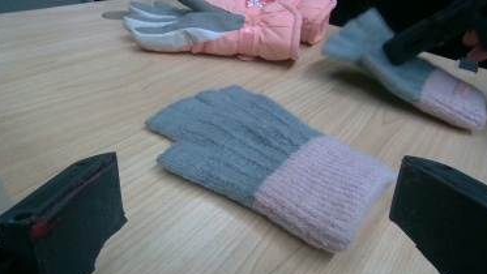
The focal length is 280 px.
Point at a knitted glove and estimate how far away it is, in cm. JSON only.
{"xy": [419, 81], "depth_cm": 25.5}
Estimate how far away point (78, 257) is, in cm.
7.0
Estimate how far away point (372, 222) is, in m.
0.16
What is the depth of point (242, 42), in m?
0.30
